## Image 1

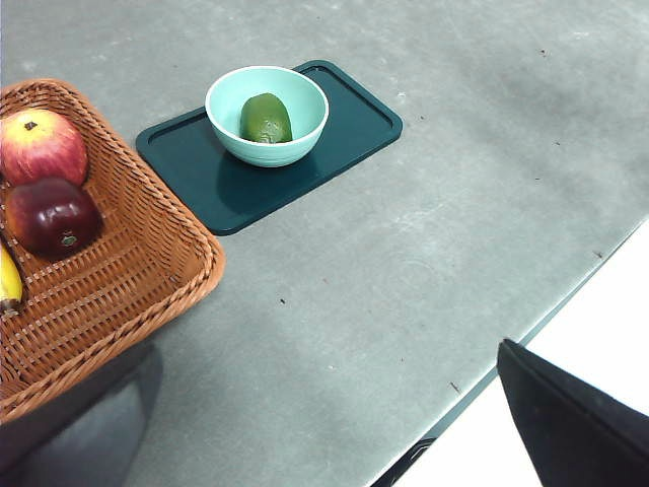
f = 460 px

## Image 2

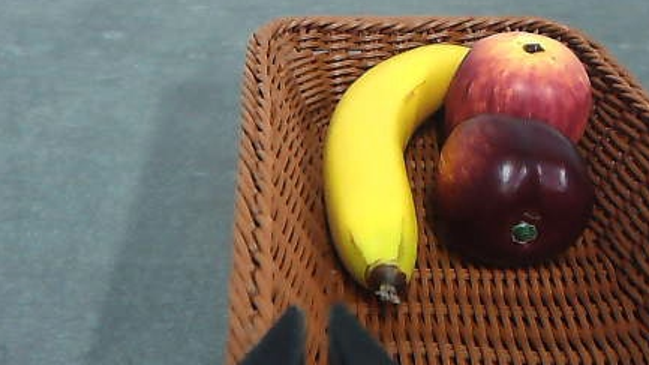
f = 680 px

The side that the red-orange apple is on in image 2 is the right.
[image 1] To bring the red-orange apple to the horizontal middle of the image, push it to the right.
